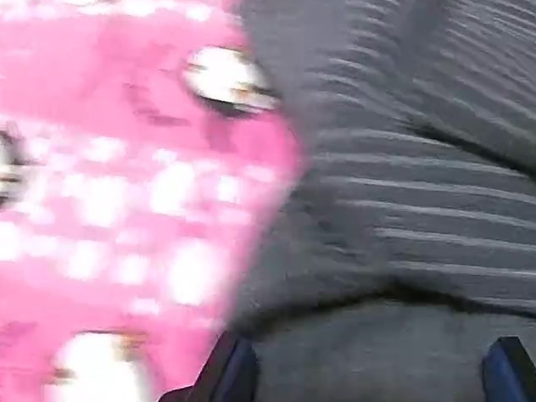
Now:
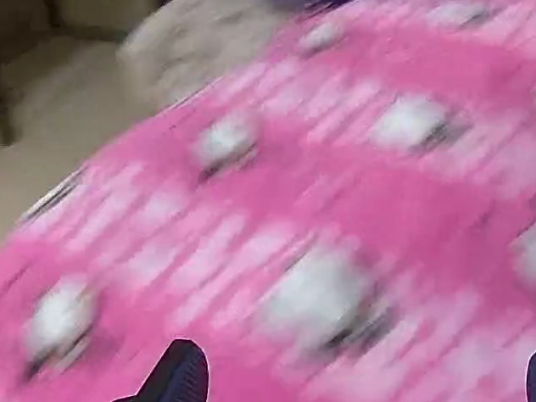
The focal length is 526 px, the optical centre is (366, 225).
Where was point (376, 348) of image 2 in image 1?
[11, 204]
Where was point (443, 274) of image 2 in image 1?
[91, 115]
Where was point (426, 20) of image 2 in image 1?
out of view
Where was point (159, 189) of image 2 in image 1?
out of view
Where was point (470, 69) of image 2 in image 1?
out of view
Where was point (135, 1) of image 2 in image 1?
out of view
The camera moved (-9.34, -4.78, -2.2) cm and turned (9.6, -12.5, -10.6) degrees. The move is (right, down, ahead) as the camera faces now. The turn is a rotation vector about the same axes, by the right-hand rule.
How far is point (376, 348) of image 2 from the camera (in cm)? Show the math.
Same point in image 1: (11, 204)
Lens distortion: too large to triangulate
Estimated depth ≈ 20.4 cm
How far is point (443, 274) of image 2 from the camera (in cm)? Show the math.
Same point in image 1: (91, 115)
Lens distortion: too large to triangulate
Estimated depth ≈ 23.2 cm
